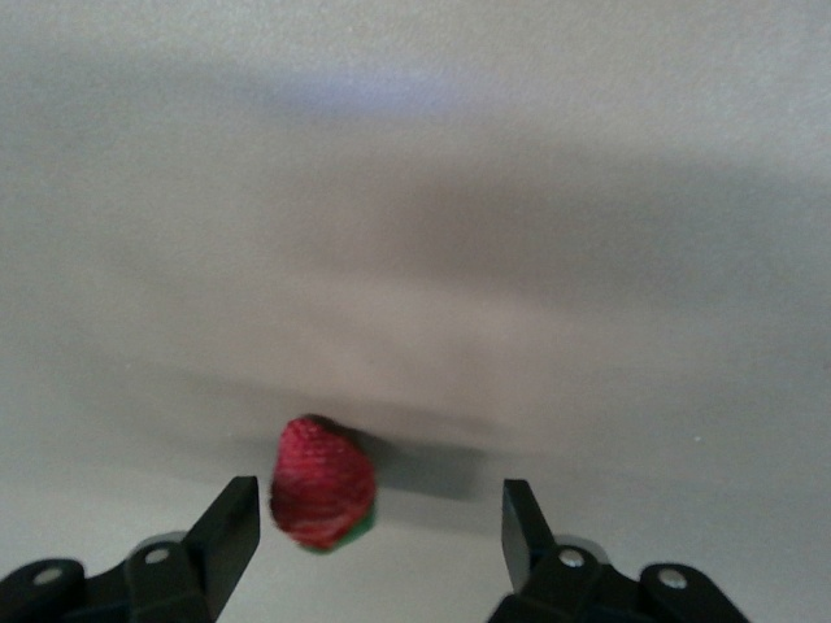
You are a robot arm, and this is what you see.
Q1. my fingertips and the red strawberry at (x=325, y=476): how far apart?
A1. That's about 3.0 cm.

